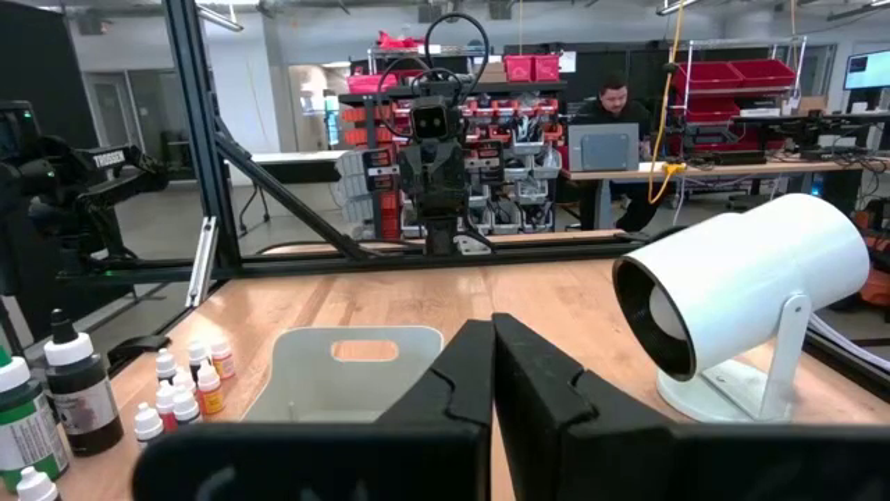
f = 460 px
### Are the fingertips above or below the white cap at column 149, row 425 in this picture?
In the picture, the fingertips are above the white cap at column 149, row 425.

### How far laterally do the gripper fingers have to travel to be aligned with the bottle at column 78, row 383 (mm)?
My estimate is 293 mm to the left.

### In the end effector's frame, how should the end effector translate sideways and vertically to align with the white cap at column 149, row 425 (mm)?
Move the gripper 238 mm to the left and 186 mm down.

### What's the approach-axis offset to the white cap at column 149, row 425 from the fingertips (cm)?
Roughly 17.9 cm ahead of the tips.

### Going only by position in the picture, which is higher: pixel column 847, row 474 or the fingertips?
The fingertips are higher in the picture.

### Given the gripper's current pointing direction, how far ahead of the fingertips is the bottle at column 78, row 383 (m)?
Approximately 0.191 m.

